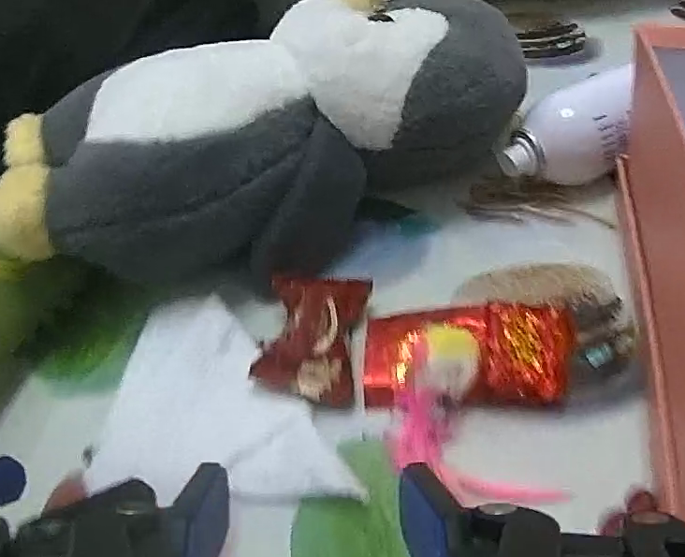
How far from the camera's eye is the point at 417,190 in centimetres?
43.2

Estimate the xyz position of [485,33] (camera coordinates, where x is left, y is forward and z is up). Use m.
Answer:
(-0.083, 0.382, 0.143)

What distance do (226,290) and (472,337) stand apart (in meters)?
0.150

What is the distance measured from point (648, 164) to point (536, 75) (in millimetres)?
212

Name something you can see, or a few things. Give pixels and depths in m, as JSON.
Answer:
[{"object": "pink feather toy", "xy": [431, 409], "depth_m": 0.311}, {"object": "white bottle", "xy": [582, 124], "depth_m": 0.385}]

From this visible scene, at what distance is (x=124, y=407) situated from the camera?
34.2cm

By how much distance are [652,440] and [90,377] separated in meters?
0.292

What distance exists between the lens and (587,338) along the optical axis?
0.339m

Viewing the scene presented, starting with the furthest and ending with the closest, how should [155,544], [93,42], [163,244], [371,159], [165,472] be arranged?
[93,42] → [371,159] → [163,244] → [165,472] → [155,544]

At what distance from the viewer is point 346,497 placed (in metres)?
0.296

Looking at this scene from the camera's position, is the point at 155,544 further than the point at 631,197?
No

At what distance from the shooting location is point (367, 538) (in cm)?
28.1

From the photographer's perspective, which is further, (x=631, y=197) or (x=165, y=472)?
(x=631, y=197)

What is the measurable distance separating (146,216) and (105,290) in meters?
0.101

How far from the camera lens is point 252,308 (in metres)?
0.384

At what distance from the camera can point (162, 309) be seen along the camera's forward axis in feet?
1.232

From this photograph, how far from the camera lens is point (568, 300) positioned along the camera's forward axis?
358mm

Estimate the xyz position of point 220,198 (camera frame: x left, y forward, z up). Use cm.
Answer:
(6.1, 34.4, 4.0)
